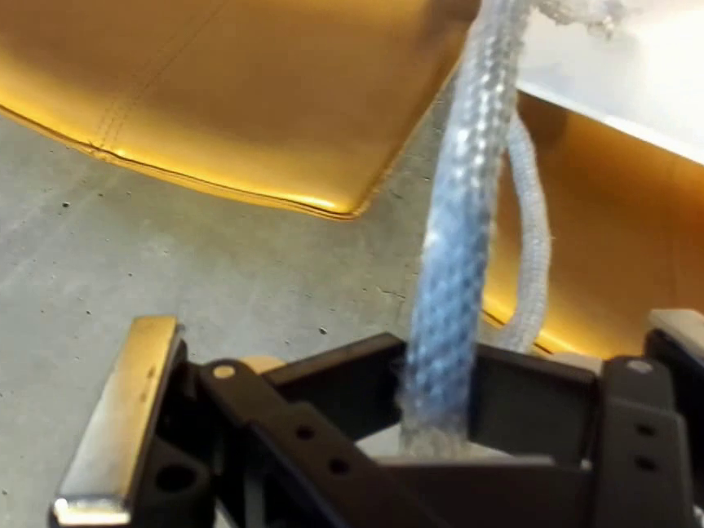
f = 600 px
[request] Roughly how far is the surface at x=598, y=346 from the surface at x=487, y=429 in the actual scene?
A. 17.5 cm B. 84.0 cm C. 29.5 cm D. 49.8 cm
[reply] C
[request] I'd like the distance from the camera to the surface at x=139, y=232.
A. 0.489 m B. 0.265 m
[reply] A
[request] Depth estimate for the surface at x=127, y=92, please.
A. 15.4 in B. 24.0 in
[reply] A
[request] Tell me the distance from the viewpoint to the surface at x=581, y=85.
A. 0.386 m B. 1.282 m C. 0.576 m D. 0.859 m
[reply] A
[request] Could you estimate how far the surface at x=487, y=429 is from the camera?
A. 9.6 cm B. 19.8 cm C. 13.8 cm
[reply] C
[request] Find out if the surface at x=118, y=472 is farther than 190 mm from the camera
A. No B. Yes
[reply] A
